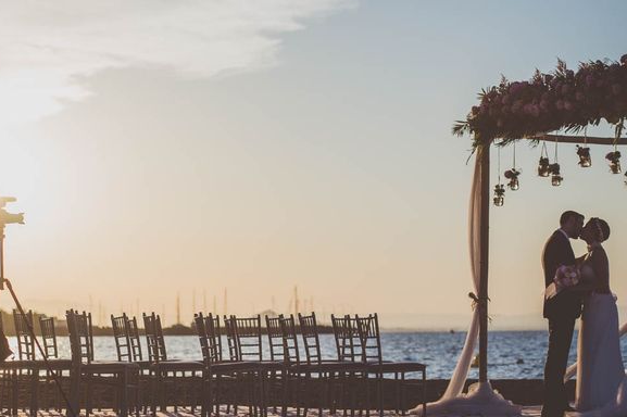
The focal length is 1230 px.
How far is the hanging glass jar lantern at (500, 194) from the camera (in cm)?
1234.0
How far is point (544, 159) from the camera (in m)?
11.62
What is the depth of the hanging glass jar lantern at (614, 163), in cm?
1099.2
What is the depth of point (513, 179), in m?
12.23
